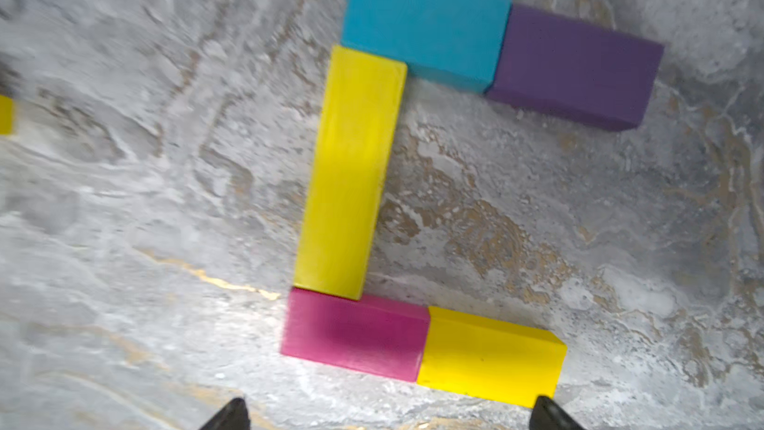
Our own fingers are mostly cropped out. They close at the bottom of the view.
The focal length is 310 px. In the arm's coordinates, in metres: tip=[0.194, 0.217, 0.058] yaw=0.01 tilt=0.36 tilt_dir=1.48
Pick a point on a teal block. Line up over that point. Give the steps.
Teal block: pixel (425, 28)
Spot straight below the gripper: (394, 356)
Gap right in the picture ≈ 0.011 m
Gap up in the picture ≈ 0.122 m
Picture right, in the arm's axes = (cos(yaw), sin(yaw)) = (cos(0.01), sin(0.01)) = (1.000, 0.010)
Picture up, in the arm's axes = (-sin(yaw), cos(yaw)) = (-0.010, 1.000)
Move = gap right * picture right + gap up * picture up = 0.011 * (1.000, 0.010) + 0.122 * (-0.010, 1.000) = (0.010, 0.122) m
Target = tip + move = (0.194, 0.217) + (0.010, 0.122) = (0.204, 0.339) m
Distance to move = sqrt(0.010^2 + 0.122^2) = 0.122 m
Lined up before the move (within 0.02 m)? 0.122 >= 0.02, so no
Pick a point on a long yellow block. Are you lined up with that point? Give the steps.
Long yellow block: pixel (352, 172)
Spot straight below the gripper: (394, 356)
Gap right in the picture ≈ -0.016 m
Gap up in the picture ≈ 0.072 m
Picture right, in the arm's axes = (cos(yaw), sin(yaw)) = (cos(0.01), sin(0.01)) = (1.000, 0.010)
Picture up, in the arm's axes = (-sin(yaw), cos(yaw)) = (-0.010, 1.000)
Move = gap right * picture right + gap up * picture up = -0.016 * (1.000, 0.010) + 0.072 * (-0.010, 1.000) = (-0.017, 0.072) m
Target = tip + move = (0.194, 0.217) + (-0.017, 0.072) = (0.177, 0.289) m
Distance to move = sqrt((-0.017)^2 + 0.072^2) = 0.074 m
Lined up (within 0.02 m)? 0.074 >= 0.02, so no
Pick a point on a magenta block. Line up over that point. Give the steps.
Magenta block: pixel (352, 335)
Spot straight below the gripper: (394, 356)
Gap right in the picture ≈ -0.018 m
Gap up in the picture ≈ 0.009 m
Picture right, in the arm's axes = (cos(yaw), sin(yaw)) = (cos(0.01), sin(0.01)) = (1.000, 0.010)
Picture up, in the arm's axes = (-sin(yaw), cos(yaw)) = (-0.010, 1.000)
Move = gap right * picture right + gap up * picture up = -0.018 * (1.000, 0.010) + 0.009 * (-0.010, 1.000) = (-0.018, 0.009) m
Target = tip + move = (0.194, 0.217) + (-0.018, 0.009) = (0.176, 0.226) m
Distance to move = sqrt((-0.018)^2 + 0.009^2) = 0.02012 m
Lined up before the move (within 0.02 m)? 0.02012 >= 0.02, so no
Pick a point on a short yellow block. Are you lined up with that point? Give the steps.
Short yellow block: pixel (490, 356)
Spot straight below the gripper: (394, 356)
Gap right in the picture ≈ 0.042 m
Gap up in the picture ≈ 0.000 m
Picture right, in the arm's axes = (cos(yaw), sin(yaw)) = (cos(0.01), sin(0.01)) = (1.000, 0.010)
Picture up, in the arm's axes = (-sin(yaw), cos(yaw)) = (-0.010, 1.000)
Move = gap right * picture right + gap up * picture up = 0.042 * (1.000, 0.010) + 0.000 * (-0.010, 1.000) = (0.042, 0.000) m
Target = tip + move = (0.194, 0.217) + (0.042, 0.000) = (0.236, 0.217) m
Distance to move = sqrt(0.042^2 + 0.000^2) = 0.042 m
Lined up (within 0.02 m)? 0.042 >= 0.02, so no
